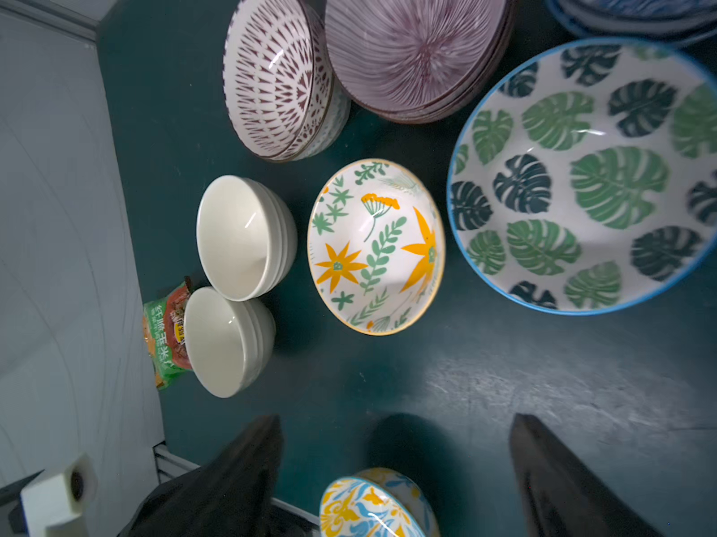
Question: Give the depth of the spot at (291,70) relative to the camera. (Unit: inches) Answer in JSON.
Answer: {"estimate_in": 10.4}

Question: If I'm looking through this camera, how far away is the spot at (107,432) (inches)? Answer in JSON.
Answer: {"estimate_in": 21.9}

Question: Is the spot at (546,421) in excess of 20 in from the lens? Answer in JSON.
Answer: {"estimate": false}

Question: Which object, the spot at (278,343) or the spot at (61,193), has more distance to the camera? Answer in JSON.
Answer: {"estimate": "spot at (61,193)"}

